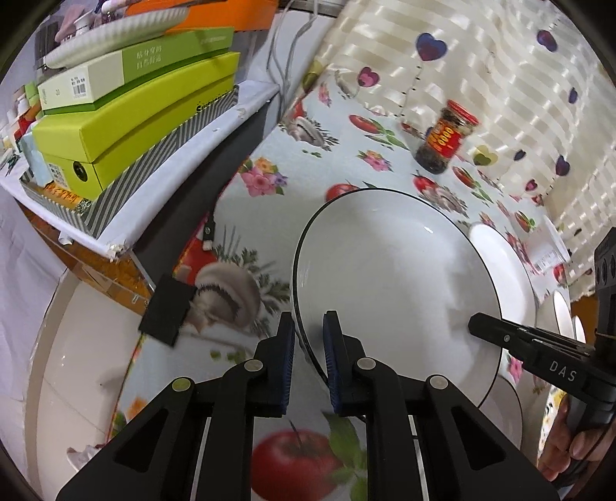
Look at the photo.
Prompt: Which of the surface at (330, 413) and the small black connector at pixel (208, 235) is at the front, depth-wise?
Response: the surface at (330, 413)

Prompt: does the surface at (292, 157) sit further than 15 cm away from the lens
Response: yes

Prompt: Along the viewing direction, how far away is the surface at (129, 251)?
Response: 18.5 cm

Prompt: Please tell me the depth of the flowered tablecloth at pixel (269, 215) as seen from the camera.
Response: 21.6 cm

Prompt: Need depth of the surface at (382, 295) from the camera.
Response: 16.3 cm

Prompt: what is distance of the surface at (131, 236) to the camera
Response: 17.8 cm

